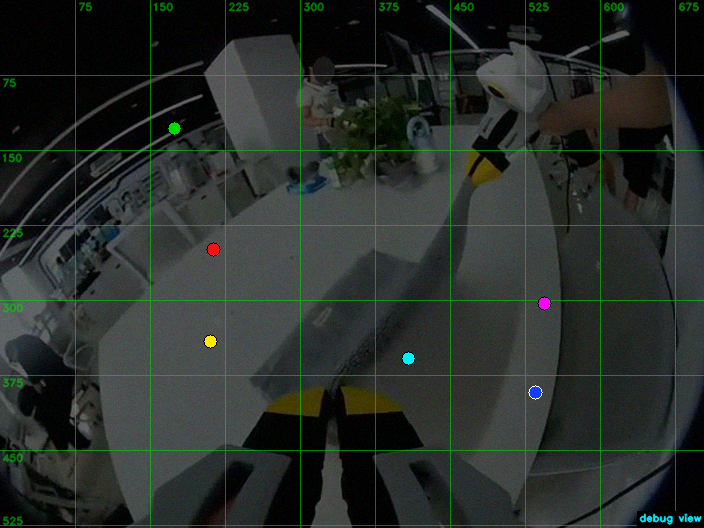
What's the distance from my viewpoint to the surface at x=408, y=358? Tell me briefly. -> Roughly 316 mm.
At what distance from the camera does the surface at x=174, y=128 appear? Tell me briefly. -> 4685 mm, roughly.
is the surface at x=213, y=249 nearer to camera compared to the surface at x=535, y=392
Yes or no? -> no
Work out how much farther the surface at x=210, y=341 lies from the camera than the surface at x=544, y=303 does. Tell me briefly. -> 133 mm, approximately.
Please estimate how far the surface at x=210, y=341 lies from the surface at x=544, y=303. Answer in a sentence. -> That's roughly 626 mm.
